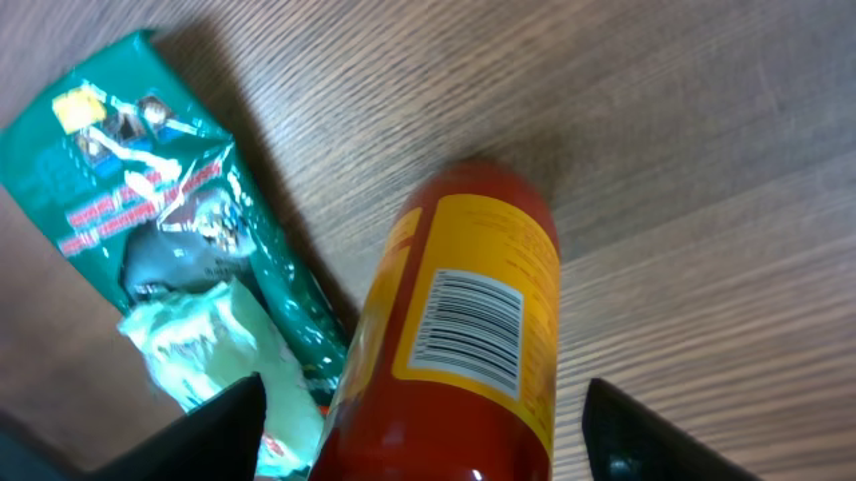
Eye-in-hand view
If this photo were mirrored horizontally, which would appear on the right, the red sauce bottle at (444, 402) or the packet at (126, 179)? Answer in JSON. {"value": "the packet"}
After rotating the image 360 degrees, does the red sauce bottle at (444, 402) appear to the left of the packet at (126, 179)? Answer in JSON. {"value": "no"}
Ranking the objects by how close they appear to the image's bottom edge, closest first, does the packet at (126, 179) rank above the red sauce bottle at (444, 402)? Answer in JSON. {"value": "no"}
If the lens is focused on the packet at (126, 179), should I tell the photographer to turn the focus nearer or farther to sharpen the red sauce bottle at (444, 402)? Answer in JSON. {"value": "nearer"}
